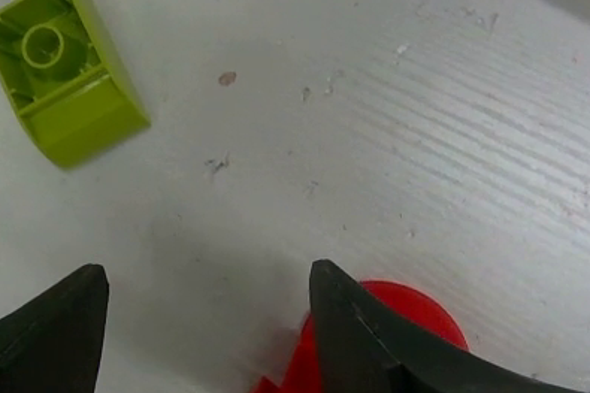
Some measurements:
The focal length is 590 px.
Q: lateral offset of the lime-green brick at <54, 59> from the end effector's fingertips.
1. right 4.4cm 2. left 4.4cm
2
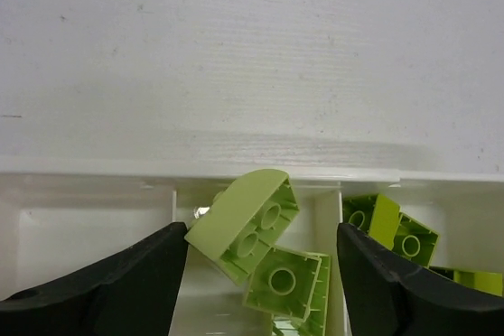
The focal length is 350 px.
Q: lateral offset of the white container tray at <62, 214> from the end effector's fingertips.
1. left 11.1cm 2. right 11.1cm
1
